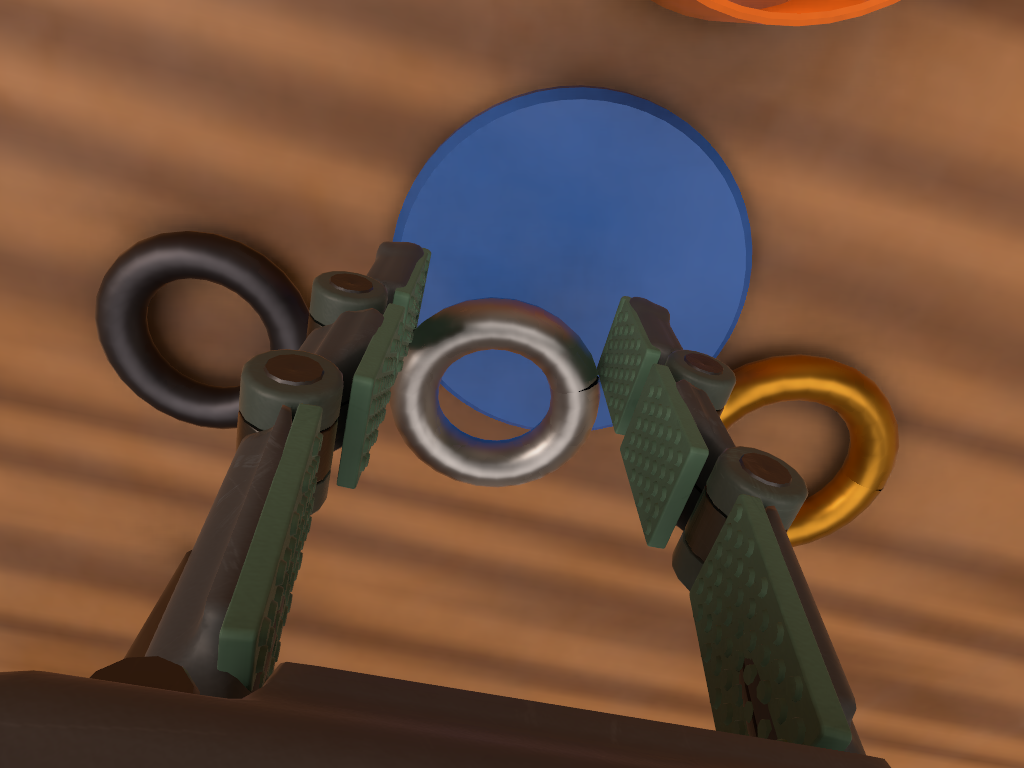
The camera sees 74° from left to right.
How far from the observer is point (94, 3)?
0.659 feet

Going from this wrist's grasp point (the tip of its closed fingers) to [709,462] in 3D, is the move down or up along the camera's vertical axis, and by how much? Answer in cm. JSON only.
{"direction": "down", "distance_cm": 2.5}

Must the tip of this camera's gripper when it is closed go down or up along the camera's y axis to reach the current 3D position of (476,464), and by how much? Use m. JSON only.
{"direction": "down", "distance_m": 0.033}

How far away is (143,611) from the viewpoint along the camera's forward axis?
0.321 m

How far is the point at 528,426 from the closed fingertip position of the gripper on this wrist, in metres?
0.095

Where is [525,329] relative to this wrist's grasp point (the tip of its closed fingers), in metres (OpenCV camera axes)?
(0.002, -0.005, 0.007)

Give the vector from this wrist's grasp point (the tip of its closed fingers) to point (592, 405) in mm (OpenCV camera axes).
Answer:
(21, 15, 19)

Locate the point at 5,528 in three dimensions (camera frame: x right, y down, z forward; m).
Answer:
(-0.220, 0.063, 0.297)

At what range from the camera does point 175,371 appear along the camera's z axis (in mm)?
253

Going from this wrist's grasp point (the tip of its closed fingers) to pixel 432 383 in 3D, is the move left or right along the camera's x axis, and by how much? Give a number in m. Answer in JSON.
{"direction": "left", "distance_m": 0.023}

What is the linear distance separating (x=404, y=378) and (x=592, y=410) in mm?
52

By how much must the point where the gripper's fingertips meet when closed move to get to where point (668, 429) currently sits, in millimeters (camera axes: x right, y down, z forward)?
(29, 18, -37)

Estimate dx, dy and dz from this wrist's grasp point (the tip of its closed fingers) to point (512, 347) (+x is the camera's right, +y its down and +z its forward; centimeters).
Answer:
(-0.1, 0.0, 0.9)

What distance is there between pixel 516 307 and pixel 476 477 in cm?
5.3

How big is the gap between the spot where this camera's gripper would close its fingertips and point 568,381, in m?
0.021

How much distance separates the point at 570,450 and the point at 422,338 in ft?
0.174

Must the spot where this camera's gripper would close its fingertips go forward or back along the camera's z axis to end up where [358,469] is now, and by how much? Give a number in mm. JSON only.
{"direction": "back", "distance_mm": 46}

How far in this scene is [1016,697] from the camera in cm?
35.2

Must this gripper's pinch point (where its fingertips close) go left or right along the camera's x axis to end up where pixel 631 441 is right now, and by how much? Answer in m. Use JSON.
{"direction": "right", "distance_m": 0.025}

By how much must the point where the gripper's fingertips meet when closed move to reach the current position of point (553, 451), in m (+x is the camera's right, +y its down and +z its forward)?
(0.010, 0.029, 0.025)
